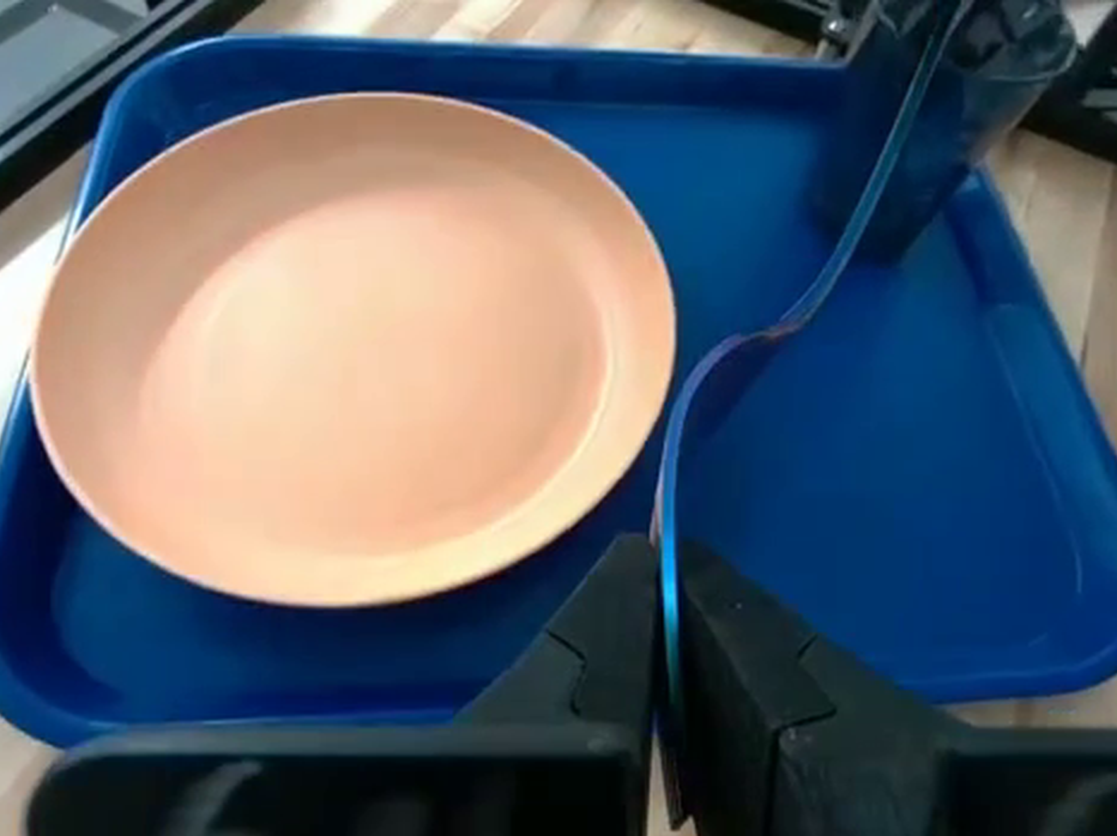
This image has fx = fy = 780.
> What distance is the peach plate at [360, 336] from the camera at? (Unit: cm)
34.4
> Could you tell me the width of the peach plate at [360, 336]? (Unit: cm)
24.9
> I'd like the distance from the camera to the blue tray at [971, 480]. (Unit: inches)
13.8
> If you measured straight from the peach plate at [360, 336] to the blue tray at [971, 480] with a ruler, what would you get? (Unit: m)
0.282
